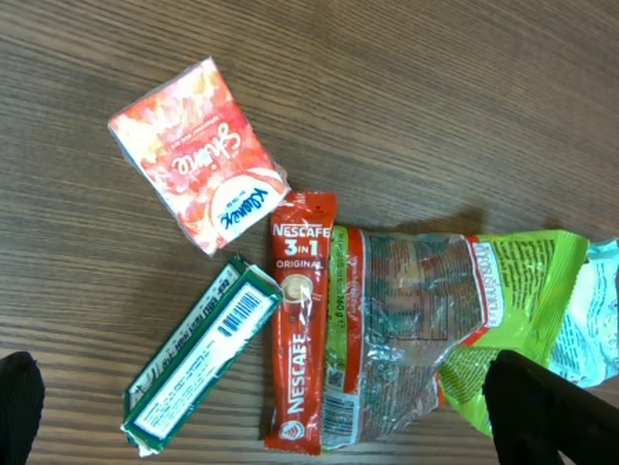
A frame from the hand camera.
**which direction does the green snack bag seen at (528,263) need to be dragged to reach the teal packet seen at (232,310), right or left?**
left

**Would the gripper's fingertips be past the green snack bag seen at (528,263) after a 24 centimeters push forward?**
Yes

